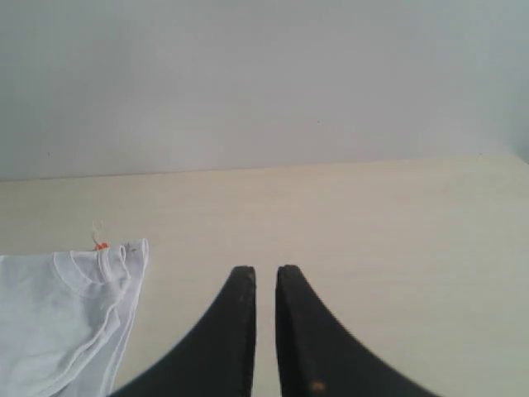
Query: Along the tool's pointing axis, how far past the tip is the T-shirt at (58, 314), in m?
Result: 0.250 m
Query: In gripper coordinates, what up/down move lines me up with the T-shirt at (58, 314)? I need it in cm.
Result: 20.0 cm down
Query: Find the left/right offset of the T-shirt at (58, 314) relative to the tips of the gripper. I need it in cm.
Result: 20.8 cm to the left
